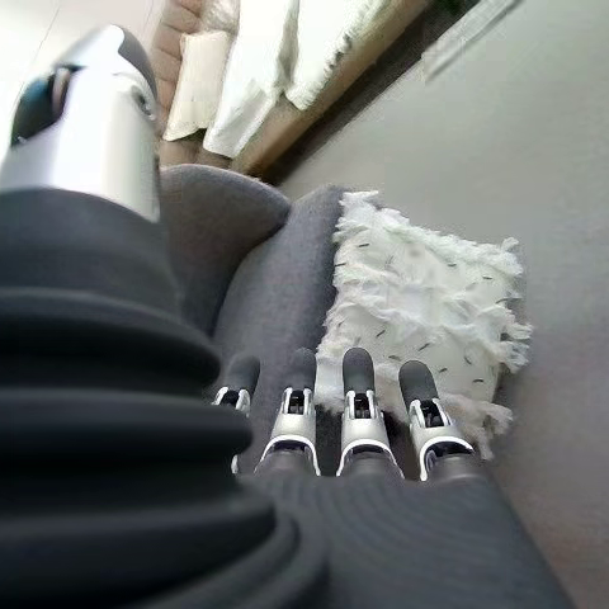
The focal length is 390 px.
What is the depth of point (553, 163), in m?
0.85
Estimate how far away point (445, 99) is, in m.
1.22
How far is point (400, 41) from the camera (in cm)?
141.0
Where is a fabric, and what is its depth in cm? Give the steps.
Pixel: (424, 294)
Opposite edges: (337, 296), (524, 354)
Apparent size = √((524 − 337)² + (354 − 296)²) = 196 px
True size ≈ 37.7 cm
Distance = focal length × true size ÷ apparent size = 390 × 37.7 ÷ 196 = 75.0 cm
